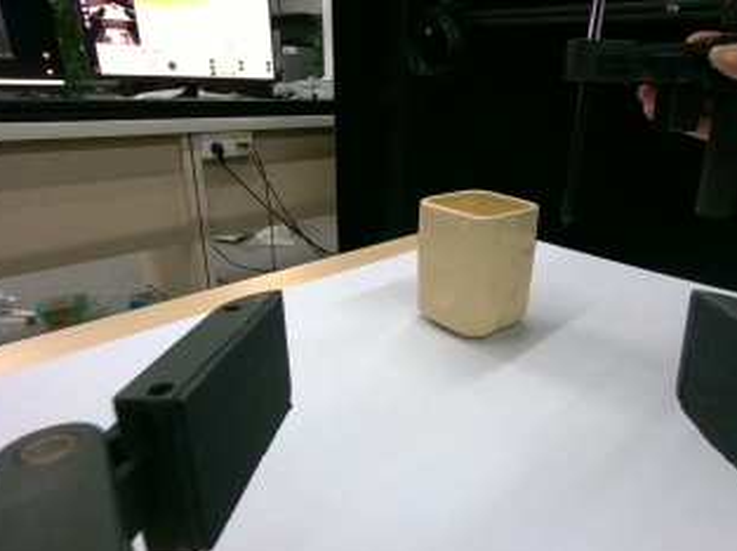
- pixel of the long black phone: Not in this picture.
